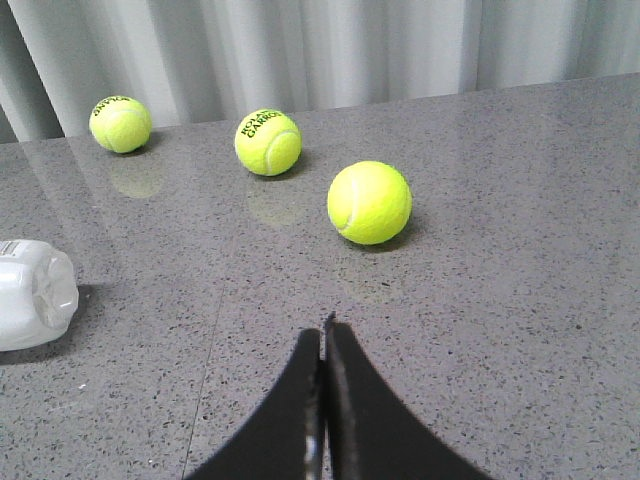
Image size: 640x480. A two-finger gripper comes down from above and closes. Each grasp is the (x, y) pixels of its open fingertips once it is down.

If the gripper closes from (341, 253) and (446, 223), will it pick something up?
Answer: No

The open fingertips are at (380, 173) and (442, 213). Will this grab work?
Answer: No

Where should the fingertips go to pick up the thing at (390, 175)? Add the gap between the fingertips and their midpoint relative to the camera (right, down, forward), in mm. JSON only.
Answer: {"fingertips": [[313, 214], [427, 202]], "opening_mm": 90, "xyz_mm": [42, -16, 388]}

